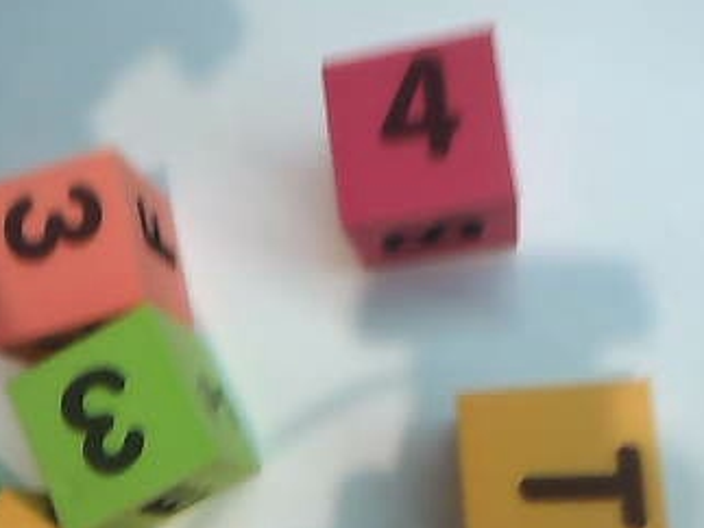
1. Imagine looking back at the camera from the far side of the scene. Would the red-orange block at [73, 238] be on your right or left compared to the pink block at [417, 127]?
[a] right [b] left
[a]
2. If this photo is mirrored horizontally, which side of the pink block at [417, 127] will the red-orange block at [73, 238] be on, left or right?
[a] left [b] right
[b]
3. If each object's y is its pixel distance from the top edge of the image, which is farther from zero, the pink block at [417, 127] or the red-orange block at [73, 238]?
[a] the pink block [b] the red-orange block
[b]
